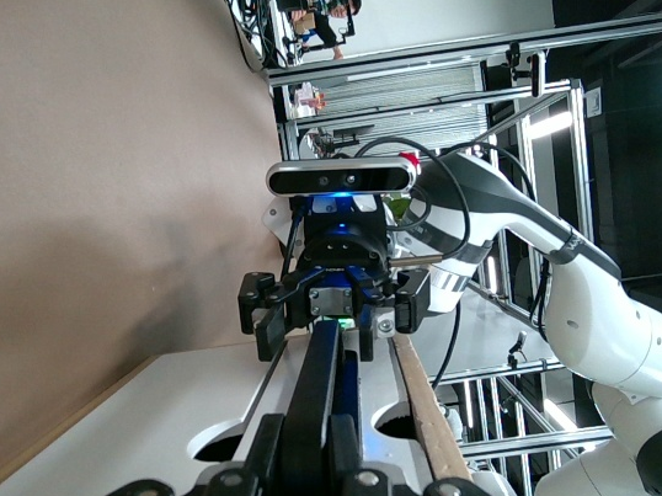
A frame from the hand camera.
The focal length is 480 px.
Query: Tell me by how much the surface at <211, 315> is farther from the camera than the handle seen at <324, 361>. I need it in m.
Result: From the camera, the surface at <211, 315> is more distant than the handle seen at <324, 361> by 0.383 metres.
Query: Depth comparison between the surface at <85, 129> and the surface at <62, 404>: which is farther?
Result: Between the surface at <85, 129> and the surface at <62, 404>, the one lying at greater depth is the surface at <85, 129>.
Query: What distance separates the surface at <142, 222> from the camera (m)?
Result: The estimated depth of the surface at <142, 222> from the camera is 0.420 metres.
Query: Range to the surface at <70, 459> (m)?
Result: The camera is separated from the surface at <70, 459> by 0.227 metres.
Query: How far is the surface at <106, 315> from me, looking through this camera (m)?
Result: The photo places the surface at <106, 315> at a depth of 0.337 metres.
